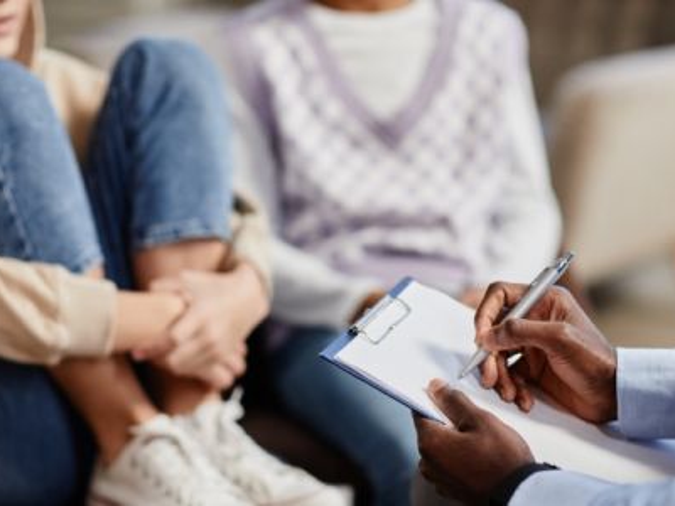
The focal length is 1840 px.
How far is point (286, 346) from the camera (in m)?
2.036
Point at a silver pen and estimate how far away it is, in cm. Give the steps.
Location: (525, 302)
Edges: (459, 378), (571, 252)
Size in the image = √((571 - 459)² + (378 - 252)²) = 169 px
True size ≈ 13.3 cm
Distance = focal length × true size / size in the image = 1840 × 13.3 / 169 = 144.8 cm
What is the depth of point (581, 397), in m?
1.488
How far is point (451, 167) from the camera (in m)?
2.123
